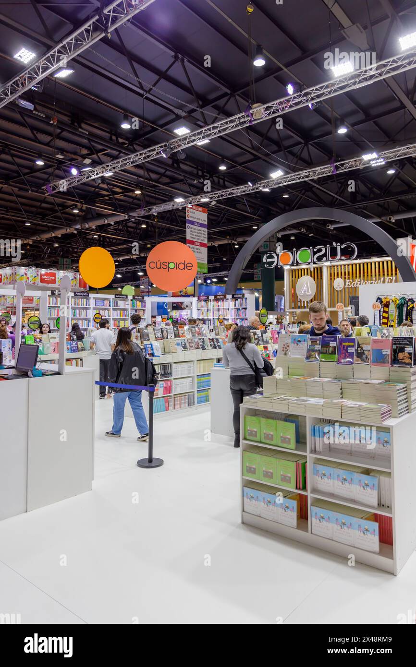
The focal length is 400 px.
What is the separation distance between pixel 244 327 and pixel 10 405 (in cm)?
298

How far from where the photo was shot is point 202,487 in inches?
160

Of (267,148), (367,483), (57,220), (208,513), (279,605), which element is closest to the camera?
(279,605)

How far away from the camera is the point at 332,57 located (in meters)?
6.19

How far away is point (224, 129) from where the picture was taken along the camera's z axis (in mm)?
7793

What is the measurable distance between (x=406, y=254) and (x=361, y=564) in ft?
22.1

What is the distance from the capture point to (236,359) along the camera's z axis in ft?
17.3

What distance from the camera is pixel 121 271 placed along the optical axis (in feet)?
84.4

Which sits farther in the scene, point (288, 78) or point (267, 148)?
point (267, 148)

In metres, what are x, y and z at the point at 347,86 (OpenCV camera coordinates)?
(2.21, -3.92, 6.34)

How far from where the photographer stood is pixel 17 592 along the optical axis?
96.2 inches

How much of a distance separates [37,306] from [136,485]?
375 inches

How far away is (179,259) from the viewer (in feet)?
25.2

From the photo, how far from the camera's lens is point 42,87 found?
267 inches

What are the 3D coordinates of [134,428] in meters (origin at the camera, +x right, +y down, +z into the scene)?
(-1.17, 1.51, 6.35)

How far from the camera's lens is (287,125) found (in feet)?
29.8

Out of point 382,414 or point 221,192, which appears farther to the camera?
point 221,192

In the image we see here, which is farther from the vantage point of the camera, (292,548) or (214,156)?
(214,156)

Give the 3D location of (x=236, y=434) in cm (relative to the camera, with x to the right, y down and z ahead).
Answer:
(38, 137, 542)

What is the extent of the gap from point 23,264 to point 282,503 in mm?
24797

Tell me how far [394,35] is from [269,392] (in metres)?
6.01

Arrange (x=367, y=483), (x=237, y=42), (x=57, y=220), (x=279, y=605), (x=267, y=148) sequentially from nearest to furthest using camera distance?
(x=279, y=605) → (x=367, y=483) → (x=237, y=42) → (x=267, y=148) → (x=57, y=220)

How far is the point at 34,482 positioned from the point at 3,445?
48 cm
